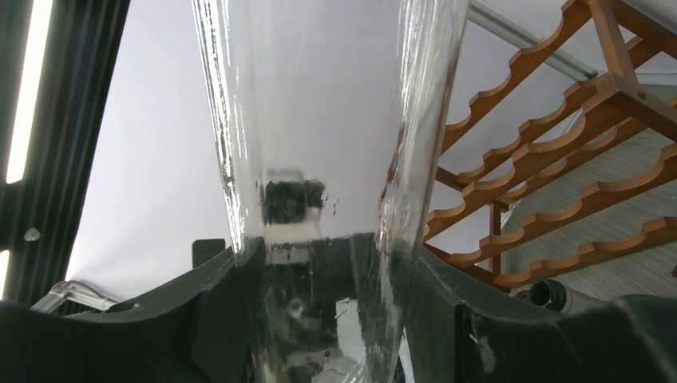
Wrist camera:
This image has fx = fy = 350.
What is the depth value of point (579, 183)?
64.2 centimeters
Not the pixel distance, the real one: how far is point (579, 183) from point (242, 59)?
74.6 centimeters
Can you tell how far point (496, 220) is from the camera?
78.0 centimeters
